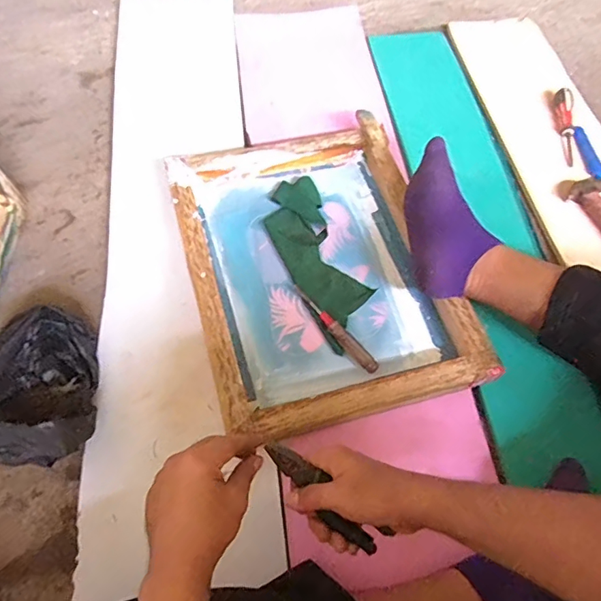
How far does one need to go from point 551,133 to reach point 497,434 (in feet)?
1.781

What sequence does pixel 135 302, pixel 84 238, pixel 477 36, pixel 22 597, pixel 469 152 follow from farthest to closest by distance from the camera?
pixel 477 36 > pixel 469 152 > pixel 84 238 > pixel 135 302 > pixel 22 597

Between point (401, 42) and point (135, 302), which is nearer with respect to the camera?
point (135, 302)

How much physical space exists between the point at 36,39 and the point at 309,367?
884mm

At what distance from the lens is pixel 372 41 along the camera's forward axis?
98.1 centimetres

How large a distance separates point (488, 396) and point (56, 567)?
58.7 centimetres

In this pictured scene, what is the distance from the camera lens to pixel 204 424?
644mm

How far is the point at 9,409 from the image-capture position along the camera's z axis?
54.5cm

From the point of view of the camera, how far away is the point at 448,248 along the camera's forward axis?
0.709 meters

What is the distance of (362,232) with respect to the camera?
2.587ft

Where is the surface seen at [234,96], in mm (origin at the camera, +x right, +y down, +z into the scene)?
(-123, -380, 922)

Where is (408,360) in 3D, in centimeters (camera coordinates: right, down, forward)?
(15.0, 8.3, 69.4)

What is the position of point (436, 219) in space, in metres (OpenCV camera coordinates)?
(0.196, -0.117, 0.720)

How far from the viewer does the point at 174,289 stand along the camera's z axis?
717 mm

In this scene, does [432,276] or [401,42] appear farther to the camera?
[401,42]

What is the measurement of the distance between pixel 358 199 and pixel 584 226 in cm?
35.5

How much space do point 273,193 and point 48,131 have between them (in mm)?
439

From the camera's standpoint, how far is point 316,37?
38.51 inches

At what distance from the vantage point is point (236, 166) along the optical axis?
80.6cm

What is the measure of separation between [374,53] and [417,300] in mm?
540

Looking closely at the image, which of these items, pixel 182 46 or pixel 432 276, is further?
pixel 182 46

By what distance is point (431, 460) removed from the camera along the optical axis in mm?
591

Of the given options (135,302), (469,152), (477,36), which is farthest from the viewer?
(477,36)
